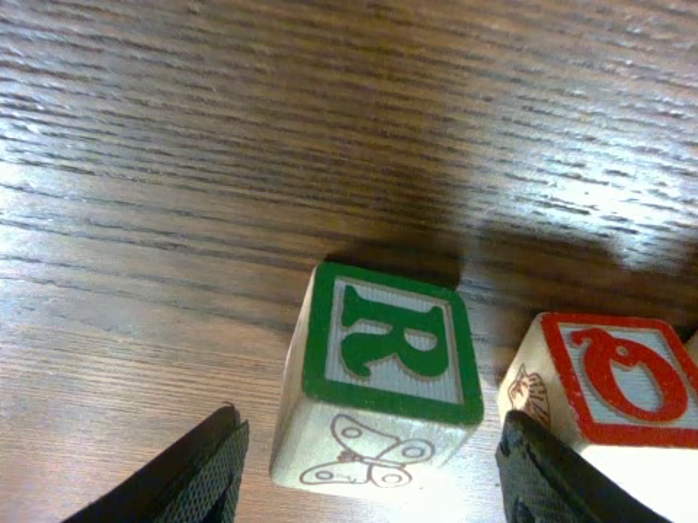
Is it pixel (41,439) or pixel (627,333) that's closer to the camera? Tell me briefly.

Of pixel (627,333) and pixel (41,439), the one nearer the lens is pixel (627,333).

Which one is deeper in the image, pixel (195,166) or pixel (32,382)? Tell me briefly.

Comparing how far pixel (32,382) and pixel (195,166) are from the camera, the farther is pixel (32,382).

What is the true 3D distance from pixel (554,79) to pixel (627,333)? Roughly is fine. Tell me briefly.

The 3D distance between pixel (554,79) and pixel (627,333) comes to 5 cm.

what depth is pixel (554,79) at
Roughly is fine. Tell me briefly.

The distance between the lens and pixel (554,79) is 7 cm.

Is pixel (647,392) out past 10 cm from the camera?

no

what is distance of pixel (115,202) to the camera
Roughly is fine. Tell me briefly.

Pixel (115,202) appears at a camera distance of 8 cm.

